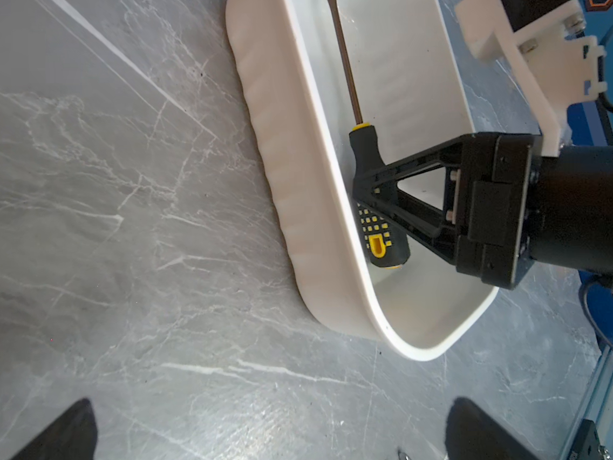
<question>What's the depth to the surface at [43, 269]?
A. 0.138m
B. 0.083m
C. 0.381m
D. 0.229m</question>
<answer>A.</answer>
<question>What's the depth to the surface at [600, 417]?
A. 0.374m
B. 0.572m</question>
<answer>B.</answer>
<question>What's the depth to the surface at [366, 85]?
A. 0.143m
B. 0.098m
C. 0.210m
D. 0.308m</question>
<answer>D.</answer>
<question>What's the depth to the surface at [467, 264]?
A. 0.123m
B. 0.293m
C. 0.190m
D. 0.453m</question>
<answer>C.</answer>
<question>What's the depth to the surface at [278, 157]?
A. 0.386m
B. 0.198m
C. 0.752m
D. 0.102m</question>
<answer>B.</answer>
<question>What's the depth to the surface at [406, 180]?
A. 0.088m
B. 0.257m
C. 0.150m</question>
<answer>B.</answer>
